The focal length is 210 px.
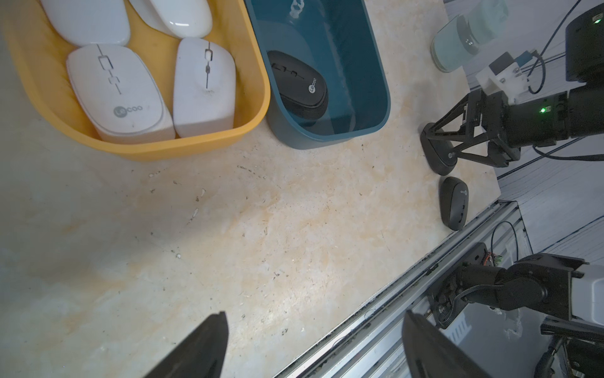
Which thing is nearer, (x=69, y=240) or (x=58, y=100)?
(x=58, y=100)

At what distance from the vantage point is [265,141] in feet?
0.868

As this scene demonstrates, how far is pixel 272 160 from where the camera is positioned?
26.6 cm

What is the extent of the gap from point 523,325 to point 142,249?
76.8 centimetres

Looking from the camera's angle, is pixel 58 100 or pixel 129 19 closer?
pixel 58 100

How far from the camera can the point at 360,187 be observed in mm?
327

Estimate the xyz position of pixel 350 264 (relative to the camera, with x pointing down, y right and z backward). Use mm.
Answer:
(88, 60, -302)

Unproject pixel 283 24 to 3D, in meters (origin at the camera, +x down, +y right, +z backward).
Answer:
(-0.226, -0.035, -0.294)

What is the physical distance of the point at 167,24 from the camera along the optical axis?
8.21 inches

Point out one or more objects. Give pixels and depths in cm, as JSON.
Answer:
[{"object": "pale green cup", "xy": [463, 42], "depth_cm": 40.6}]

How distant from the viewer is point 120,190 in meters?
0.195

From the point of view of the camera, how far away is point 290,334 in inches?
9.88

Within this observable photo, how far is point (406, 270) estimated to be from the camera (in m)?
0.354

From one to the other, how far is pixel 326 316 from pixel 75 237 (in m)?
0.267

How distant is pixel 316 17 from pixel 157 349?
43.0 cm

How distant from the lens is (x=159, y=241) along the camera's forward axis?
0.666ft

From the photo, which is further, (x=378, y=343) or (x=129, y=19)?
(x=378, y=343)

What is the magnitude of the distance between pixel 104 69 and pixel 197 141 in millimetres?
100
